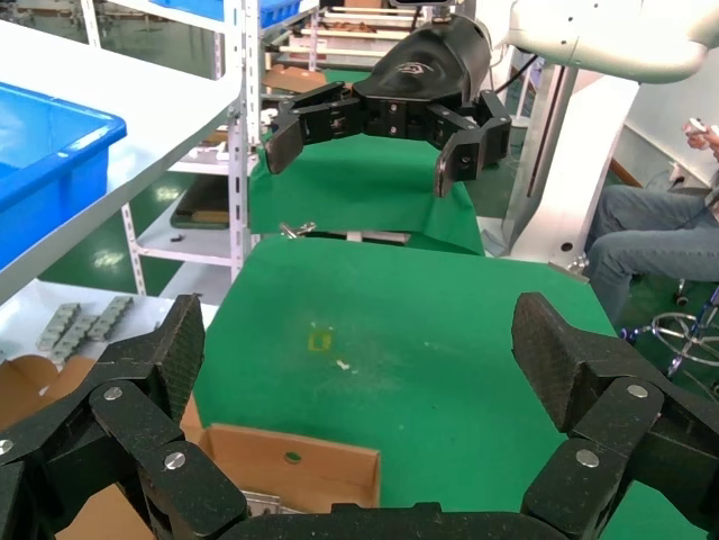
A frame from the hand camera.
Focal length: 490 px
In the comparison between the seated person at pixel (700, 224) and the box at pixel (296, 466), the closer to the camera is the box.
The straight-line distance between the box at pixel (296, 466) and the seated person at pixel (700, 224) is 156 cm.
The distance between the lens and the spot at (408, 371) is 66 cm.
